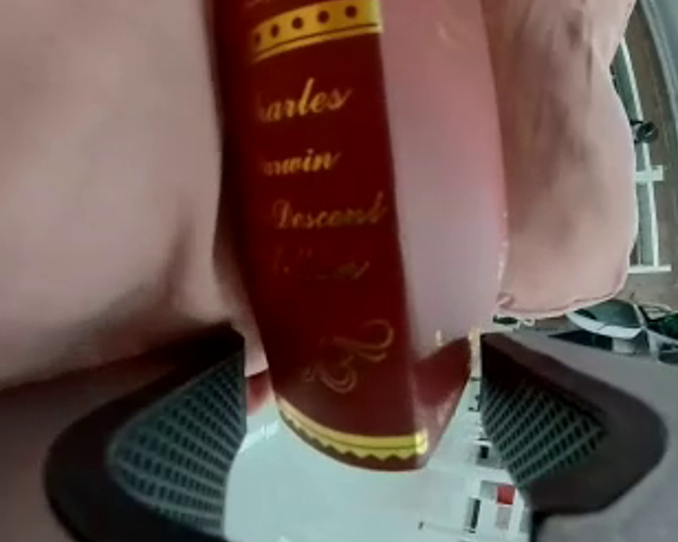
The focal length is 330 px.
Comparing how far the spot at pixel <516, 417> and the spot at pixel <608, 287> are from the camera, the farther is the spot at pixel <608, 287>.
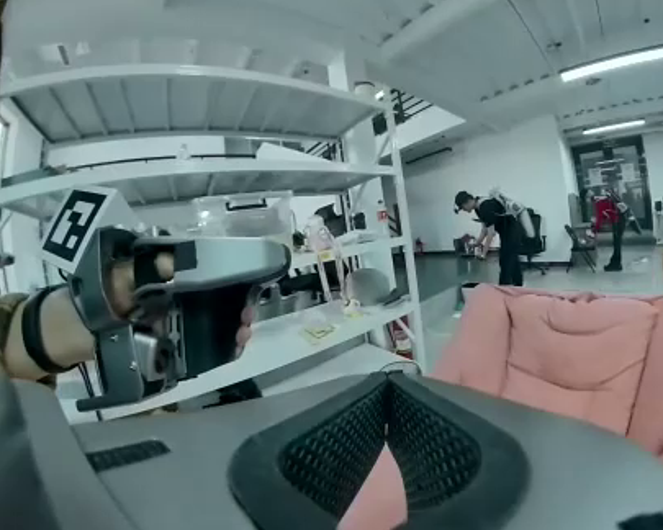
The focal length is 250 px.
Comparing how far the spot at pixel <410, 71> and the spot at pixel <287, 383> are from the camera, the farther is the spot at pixel <410, 71>.
